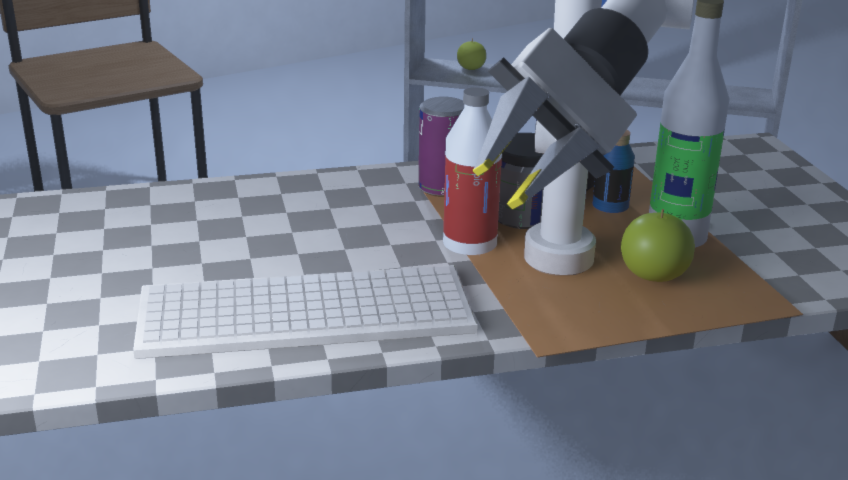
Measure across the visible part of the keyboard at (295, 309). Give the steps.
Real size ≈ 35.6 cm
Opposite edges: (137, 322), (466, 297)
Apparent size = √((466 − 137)² + (322 − 297)²) = 330 px
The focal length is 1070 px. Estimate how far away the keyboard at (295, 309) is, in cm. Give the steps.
Depth = focal length × real size ÷ apparent size = 1070 × 35.6 ÷ 330 = 115.4 cm
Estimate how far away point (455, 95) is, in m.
4.162
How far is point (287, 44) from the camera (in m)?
4.417
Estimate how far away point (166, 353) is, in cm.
109.7
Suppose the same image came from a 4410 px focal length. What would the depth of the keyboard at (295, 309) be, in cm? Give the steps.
Depth = focal length × real size ÷ apparent size = 4410 × 35.6 ÷ 330 = 475.7 cm
